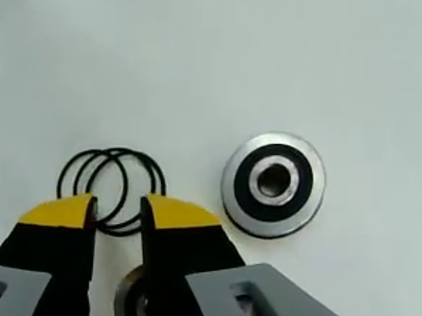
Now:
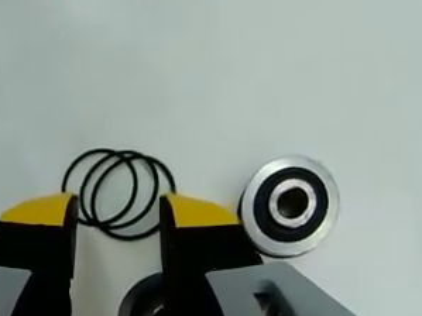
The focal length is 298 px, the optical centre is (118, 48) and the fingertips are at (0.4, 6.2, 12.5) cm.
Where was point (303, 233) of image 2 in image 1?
[288, 211]
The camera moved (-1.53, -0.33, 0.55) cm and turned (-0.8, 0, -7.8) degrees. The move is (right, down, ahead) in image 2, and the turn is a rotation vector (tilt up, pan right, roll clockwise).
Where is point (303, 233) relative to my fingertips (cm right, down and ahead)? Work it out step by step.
In image 1: (288, 211)
Lens distortion: too large to triangulate
Estimated depth ≈ 7.9 cm
Right of the camera ≈ 6.9 cm
Down from the camera ≈ 6.9 cm
From the fingertips = (right, down, depth) - fingertips = (6.9, 6.9, 7.9) - (0.4, 6.2, 12.5) = (6.5, 0.7, -4.6) cm
Is that point where the fingertips would close? no
